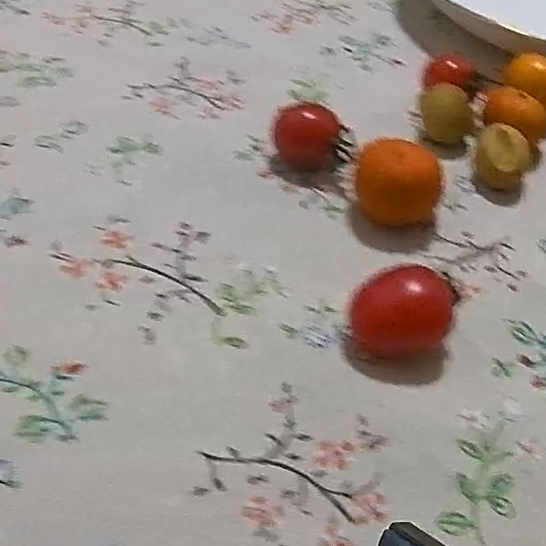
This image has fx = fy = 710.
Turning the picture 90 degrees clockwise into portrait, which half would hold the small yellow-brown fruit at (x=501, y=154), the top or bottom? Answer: bottom
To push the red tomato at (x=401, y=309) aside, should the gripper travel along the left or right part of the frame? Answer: right
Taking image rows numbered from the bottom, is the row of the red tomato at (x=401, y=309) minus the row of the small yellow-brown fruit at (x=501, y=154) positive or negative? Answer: negative
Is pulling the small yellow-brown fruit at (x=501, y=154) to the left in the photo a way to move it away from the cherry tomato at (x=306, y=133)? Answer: no
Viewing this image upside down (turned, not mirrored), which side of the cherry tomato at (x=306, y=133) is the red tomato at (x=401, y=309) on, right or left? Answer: left
